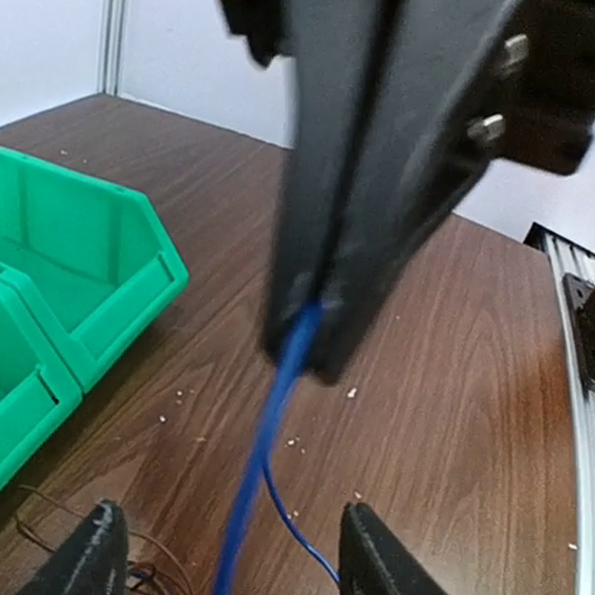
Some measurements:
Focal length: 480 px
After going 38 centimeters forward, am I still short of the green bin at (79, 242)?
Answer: nope
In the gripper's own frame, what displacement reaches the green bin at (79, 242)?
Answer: left by 11.2 centimeters, down by 3.3 centimeters, forward by 25.8 centimeters
